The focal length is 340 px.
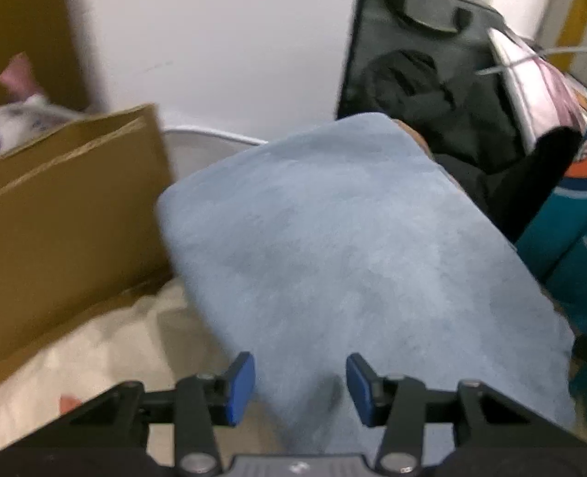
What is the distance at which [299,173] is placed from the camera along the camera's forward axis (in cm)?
26.1

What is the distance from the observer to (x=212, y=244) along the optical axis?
0.214 meters

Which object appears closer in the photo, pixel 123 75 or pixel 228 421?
pixel 228 421

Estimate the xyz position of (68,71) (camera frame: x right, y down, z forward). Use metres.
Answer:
(-0.366, -0.289, 0.436)

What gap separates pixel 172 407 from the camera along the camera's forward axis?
8.4 cm

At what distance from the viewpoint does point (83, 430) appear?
6.1cm

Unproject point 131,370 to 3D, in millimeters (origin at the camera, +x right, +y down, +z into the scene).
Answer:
(-163, 126, 303)

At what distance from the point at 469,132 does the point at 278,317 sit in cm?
42.1

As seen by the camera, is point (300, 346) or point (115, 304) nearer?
point (300, 346)

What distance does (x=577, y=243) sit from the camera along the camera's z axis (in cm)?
23.4

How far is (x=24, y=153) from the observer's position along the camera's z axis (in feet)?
0.686

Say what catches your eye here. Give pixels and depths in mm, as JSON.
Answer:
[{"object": "cream blanket", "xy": [86, 372], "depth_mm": 298}, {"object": "cardboard box", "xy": [39, 233], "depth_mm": 247}, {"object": "light blue towel", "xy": [349, 252], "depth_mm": 226}, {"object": "black bag", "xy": [422, 63], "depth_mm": 529}, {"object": "white wall", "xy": [219, 35], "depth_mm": 262}]

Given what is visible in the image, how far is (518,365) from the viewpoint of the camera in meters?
0.195

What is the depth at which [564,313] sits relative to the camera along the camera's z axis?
0.888 feet

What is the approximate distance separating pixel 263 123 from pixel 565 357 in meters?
0.364

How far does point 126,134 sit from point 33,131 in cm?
10.9

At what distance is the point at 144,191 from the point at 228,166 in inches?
3.38

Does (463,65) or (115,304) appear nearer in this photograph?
(115,304)
